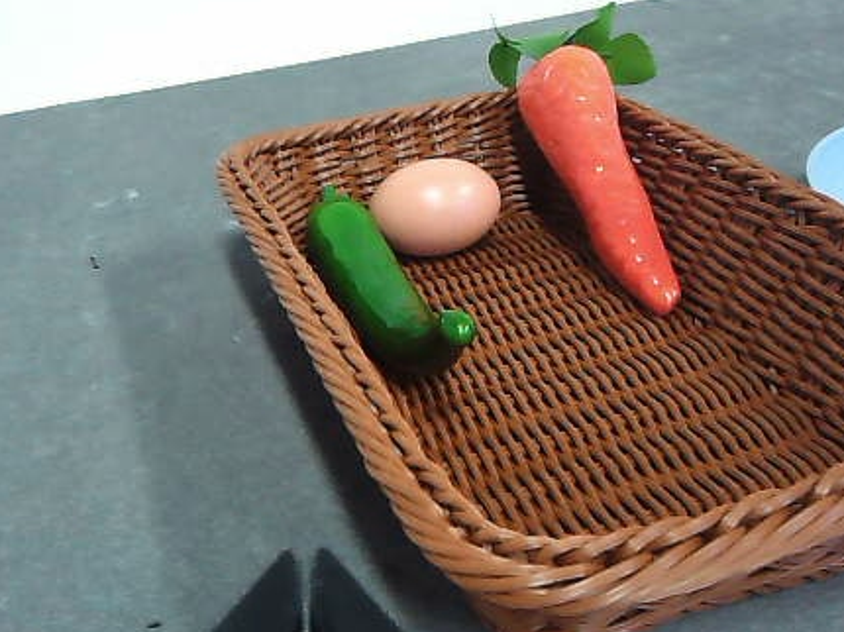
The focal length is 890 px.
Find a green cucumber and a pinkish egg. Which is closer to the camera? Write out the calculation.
Green cucumber: at (375, 281), depth ~ 35.0 cm
Pinkish egg: at (434, 209), depth ~ 39.1 cm
Depths: 35.0 < 39.1
Closer: green cucumber
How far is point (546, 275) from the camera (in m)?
0.391
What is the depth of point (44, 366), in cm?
39.3
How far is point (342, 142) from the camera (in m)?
0.429
